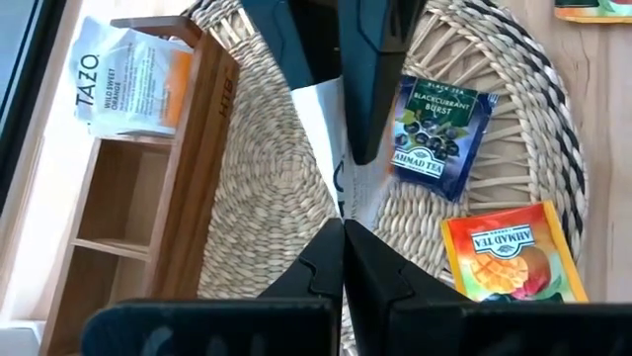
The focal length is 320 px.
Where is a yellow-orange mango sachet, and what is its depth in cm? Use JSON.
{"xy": [504, 251], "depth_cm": 18.4}
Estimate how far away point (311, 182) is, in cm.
23.0
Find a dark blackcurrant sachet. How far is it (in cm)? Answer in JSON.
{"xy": [440, 133], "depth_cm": 20.7}
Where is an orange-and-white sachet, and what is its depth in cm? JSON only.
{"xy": [124, 80], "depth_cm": 20.8}
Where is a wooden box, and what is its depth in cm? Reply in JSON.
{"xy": [128, 198], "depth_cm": 25.4}
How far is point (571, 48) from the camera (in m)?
0.205
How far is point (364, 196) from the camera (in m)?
0.113
